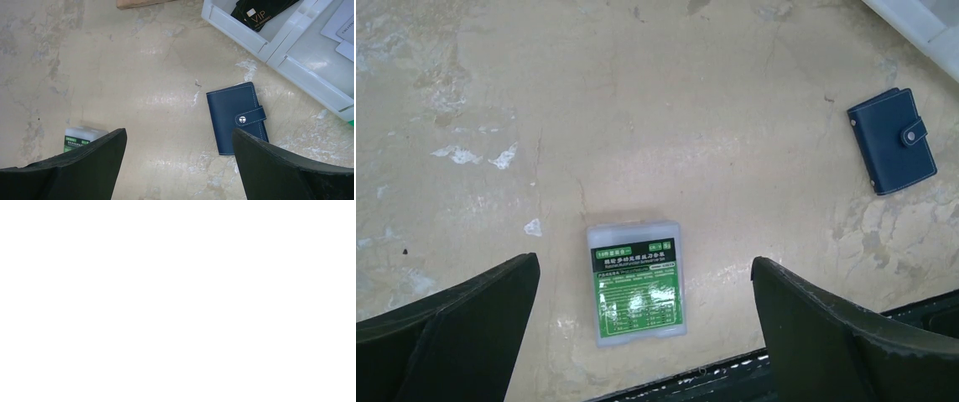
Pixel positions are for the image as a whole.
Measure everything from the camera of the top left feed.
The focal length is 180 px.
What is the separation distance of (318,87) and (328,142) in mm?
89

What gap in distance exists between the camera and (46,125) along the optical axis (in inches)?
18.74

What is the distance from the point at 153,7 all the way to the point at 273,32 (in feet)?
0.741

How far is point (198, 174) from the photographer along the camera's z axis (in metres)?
0.321

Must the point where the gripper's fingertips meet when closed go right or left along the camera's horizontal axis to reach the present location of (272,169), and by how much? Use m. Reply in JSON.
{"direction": "right", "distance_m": 0.044}

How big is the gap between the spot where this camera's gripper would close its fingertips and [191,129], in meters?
0.180

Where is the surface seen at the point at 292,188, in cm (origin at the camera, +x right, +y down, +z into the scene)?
(4.2, 3.2, 6.7)

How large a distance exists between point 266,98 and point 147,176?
0.263 m

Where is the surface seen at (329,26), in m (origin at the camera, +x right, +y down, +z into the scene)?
(0.200, -0.103, 0.240)

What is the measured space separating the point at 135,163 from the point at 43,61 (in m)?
0.380

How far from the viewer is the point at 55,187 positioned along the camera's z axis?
0.064 metres

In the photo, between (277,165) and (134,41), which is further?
(134,41)

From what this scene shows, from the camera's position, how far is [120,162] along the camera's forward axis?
131mm

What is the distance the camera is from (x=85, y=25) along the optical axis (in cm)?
42.4

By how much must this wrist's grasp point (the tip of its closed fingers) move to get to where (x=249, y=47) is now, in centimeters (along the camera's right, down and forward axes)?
(9.8, -10.3, 10.3)

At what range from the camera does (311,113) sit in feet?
0.843

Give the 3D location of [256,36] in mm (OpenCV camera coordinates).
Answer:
(100, -87, 236)

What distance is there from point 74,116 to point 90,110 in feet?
0.181

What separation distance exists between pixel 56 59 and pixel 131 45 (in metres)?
0.233

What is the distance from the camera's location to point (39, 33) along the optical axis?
489mm

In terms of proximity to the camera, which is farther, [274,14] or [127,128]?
[127,128]

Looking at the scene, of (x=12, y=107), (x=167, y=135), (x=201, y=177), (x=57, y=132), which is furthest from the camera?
(x=12, y=107)

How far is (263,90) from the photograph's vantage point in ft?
0.920

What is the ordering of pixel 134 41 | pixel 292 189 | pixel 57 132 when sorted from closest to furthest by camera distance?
pixel 292 189 < pixel 134 41 < pixel 57 132

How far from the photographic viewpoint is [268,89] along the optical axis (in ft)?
0.911

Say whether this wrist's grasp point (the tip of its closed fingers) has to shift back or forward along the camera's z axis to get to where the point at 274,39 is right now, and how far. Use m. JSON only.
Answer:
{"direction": "forward", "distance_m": 0.070}

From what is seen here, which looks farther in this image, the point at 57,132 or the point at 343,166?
the point at 57,132
